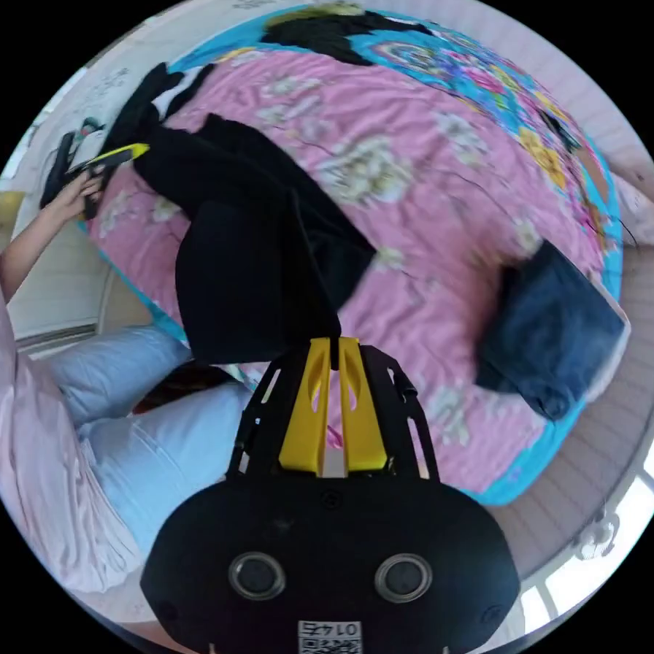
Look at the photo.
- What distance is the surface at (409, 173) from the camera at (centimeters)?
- 27.9 cm
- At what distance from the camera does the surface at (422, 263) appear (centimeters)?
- 29.6 cm
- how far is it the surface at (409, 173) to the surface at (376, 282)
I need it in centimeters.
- 21.1 cm
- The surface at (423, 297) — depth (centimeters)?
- 30.1 cm
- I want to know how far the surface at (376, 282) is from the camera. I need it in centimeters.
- 30.3 cm
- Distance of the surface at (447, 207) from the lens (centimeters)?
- 28.0 cm
